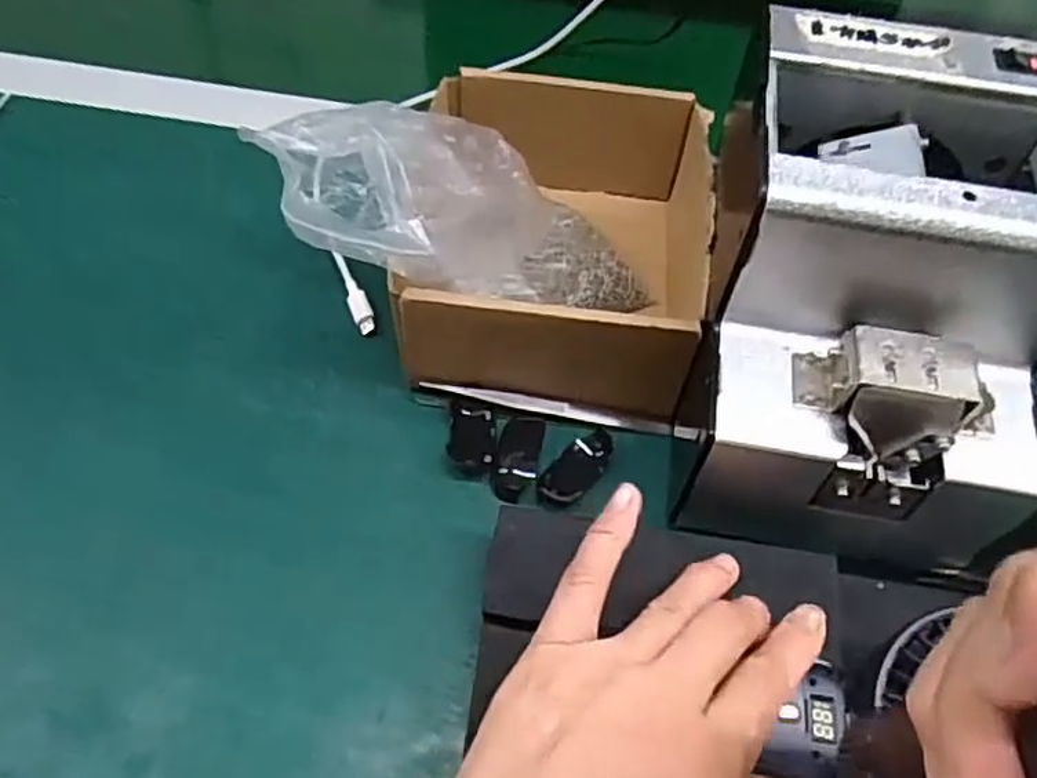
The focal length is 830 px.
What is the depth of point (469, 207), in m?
0.360
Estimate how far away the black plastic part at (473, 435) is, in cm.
38.6
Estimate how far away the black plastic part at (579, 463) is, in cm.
37.5
